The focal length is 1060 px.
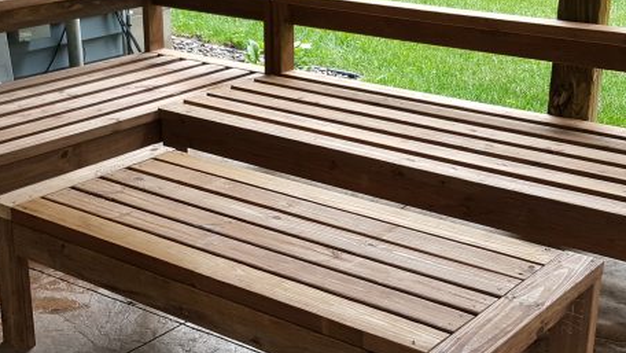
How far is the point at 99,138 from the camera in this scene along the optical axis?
3.58 meters

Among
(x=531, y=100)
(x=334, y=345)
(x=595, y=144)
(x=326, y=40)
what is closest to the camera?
(x=334, y=345)

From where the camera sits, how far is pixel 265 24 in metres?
4.22

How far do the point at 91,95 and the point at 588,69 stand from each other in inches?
71.2

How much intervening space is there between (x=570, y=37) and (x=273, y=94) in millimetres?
1089

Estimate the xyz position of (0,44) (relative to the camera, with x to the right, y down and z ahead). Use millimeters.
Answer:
(-1412, -595, 4744)

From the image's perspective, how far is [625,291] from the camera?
3314mm

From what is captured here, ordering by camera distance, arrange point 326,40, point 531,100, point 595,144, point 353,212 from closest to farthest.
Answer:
point 353,212 → point 595,144 → point 531,100 → point 326,40

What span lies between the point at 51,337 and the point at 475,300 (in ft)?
4.34

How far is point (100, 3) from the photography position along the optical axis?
4.35m

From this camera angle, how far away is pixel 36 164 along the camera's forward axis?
340 cm

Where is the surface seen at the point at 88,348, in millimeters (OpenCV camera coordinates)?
(-622, 475, 2894)

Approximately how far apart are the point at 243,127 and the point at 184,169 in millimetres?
516

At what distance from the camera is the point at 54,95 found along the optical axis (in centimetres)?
398

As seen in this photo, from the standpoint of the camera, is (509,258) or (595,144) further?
(595,144)

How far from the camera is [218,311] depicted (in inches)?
91.6

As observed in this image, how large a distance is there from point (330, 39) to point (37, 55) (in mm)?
2370

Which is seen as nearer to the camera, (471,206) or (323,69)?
(471,206)

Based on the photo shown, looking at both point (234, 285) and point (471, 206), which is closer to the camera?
point (234, 285)

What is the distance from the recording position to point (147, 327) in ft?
9.93

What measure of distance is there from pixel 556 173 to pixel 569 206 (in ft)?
0.76

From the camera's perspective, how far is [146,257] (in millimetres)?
2418

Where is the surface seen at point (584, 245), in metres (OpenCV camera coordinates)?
(0.72, 0.18, 2.83)
